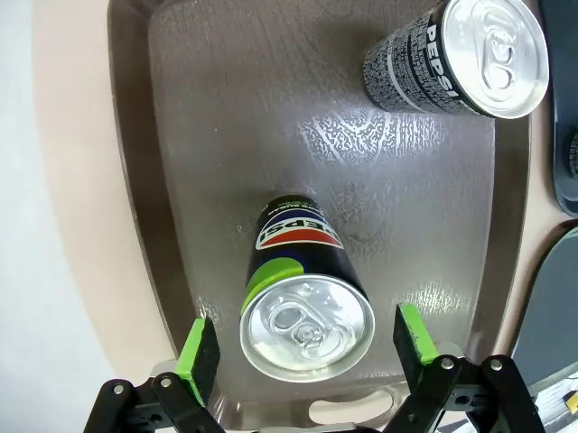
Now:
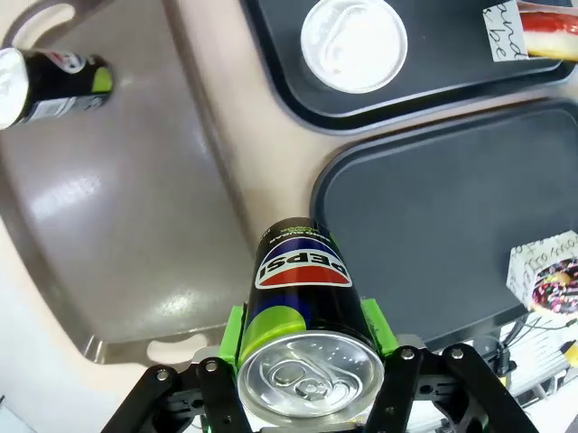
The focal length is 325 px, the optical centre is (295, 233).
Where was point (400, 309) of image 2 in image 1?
[533, 361]
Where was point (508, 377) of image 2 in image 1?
hidden
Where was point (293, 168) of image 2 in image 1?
[533, 238]
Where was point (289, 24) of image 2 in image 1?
[566, 114]
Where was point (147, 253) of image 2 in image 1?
[374, 304]
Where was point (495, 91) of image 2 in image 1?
out of view
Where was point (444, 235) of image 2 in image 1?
out of view
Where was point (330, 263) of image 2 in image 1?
moved
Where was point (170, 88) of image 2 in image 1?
[480, 129]
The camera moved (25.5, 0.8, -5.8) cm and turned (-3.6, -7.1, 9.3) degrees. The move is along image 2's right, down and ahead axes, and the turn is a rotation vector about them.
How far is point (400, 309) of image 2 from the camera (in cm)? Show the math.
In image 1: (533, 361)
Lens distortion: too large to triangulate
Depth by eye ~ 34.9 cm
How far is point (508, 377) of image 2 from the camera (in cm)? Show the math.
In image 1: hidden, so can't triangulate
Depth by eye ~ 60.7 cm
